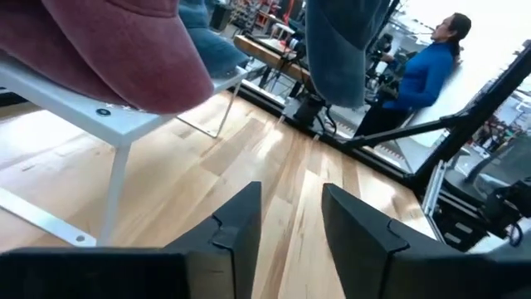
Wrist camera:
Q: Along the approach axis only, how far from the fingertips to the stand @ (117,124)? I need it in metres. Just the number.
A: 0.080
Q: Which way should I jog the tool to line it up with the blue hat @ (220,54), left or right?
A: left
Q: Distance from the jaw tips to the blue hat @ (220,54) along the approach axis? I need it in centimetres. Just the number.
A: 28.0
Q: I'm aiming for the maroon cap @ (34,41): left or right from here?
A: left
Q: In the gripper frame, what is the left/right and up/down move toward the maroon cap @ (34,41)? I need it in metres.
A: left by 0.164, up by 0.064
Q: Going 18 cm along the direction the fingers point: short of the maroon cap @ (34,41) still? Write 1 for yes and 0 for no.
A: 0
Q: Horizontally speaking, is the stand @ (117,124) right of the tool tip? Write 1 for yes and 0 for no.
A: 0
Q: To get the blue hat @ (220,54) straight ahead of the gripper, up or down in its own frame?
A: up
